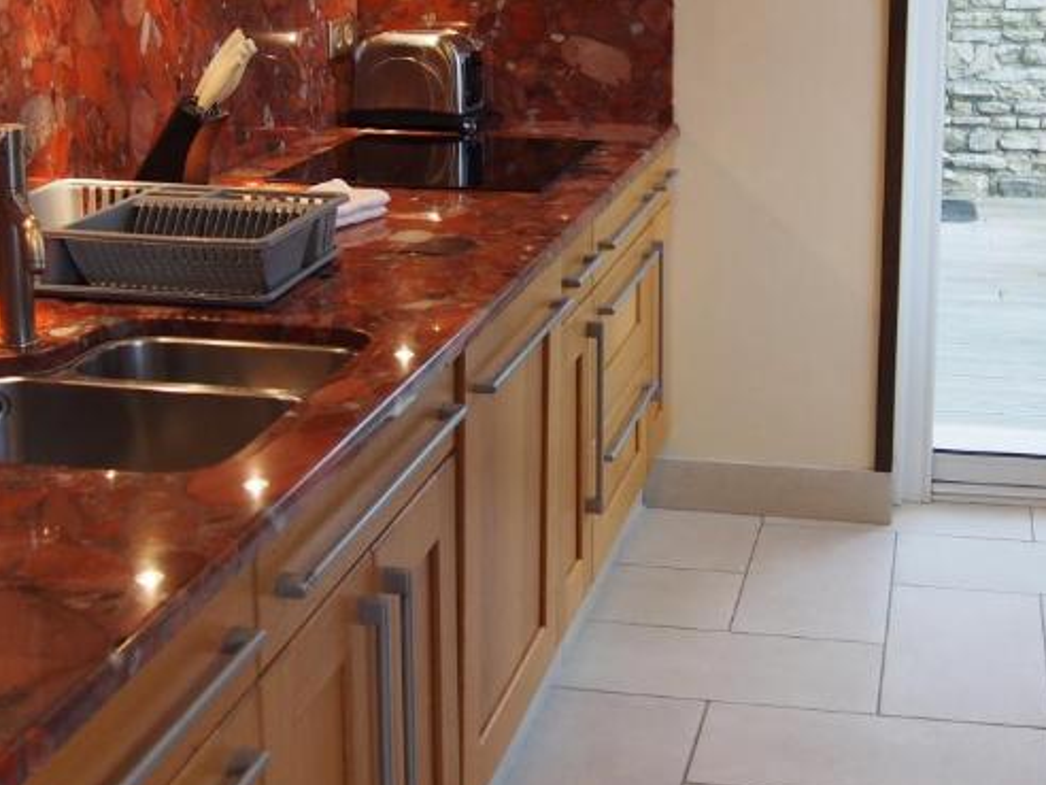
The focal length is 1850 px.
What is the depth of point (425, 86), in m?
3.879
